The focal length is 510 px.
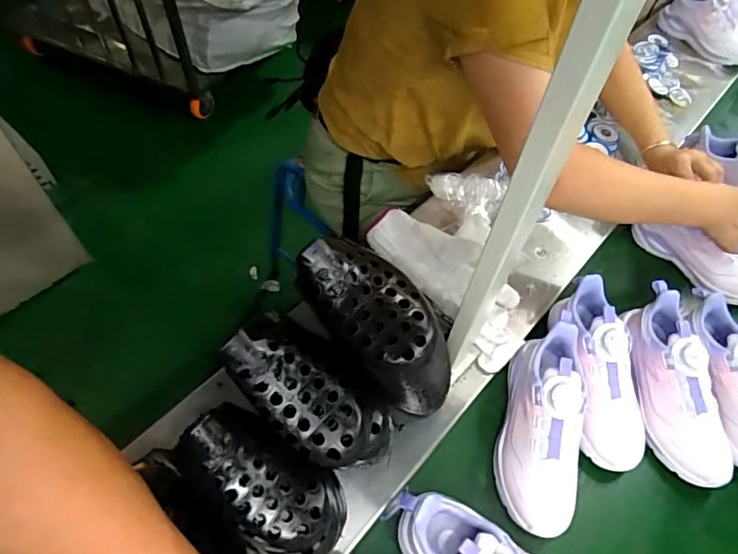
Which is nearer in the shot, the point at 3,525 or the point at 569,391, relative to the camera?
the point at 3,525

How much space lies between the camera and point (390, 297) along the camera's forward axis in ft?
1.51

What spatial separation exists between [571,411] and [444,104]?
1.454 ft

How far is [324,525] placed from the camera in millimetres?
449

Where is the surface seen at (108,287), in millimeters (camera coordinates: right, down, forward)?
(-765, 25, 1631)

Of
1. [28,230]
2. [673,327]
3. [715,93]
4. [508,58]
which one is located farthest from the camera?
[28,230]

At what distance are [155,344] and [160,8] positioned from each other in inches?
45.05

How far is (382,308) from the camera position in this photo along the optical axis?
44.9 centimetres

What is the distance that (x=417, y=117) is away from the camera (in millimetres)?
756

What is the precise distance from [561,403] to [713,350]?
0.22 meters

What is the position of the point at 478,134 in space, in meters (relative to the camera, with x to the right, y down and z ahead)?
(0.177, -0.229, 0.784)

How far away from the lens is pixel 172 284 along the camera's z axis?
5.436ft

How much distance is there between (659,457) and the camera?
0.59 m

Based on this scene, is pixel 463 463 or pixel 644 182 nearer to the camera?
pixel 644 182

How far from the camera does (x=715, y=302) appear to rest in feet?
2.02

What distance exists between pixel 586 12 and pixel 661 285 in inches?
18.88

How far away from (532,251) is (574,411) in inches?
10.34

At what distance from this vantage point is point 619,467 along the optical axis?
570mm

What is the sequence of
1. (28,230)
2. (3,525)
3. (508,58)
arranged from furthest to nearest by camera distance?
(28,230), (508,58), (3,525)

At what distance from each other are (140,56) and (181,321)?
1200 millimetres

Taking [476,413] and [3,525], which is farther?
[476,413]

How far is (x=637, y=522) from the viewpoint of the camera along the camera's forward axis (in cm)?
57.1

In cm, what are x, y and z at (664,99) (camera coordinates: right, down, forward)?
(57.9, -34.6, 91.5)
